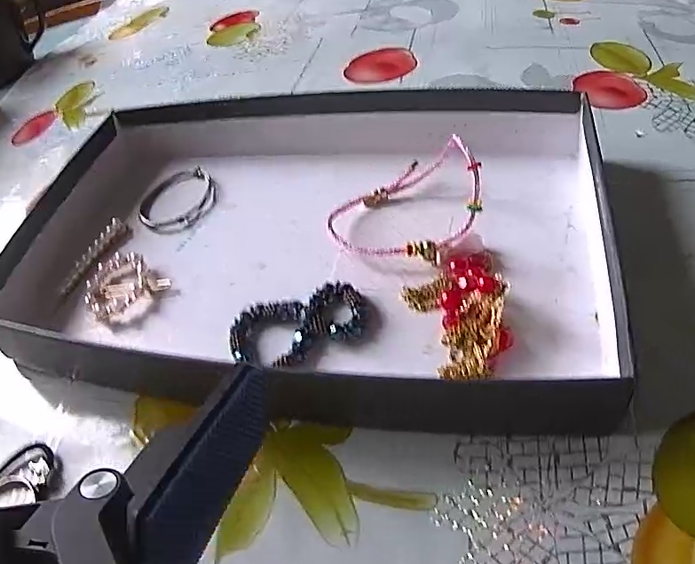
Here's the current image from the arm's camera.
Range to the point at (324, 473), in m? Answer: 0.192 meters
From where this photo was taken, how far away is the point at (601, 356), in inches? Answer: 7.6 inches
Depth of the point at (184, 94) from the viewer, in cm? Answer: 41.7 centimeters
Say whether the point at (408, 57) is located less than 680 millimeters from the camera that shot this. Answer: yes
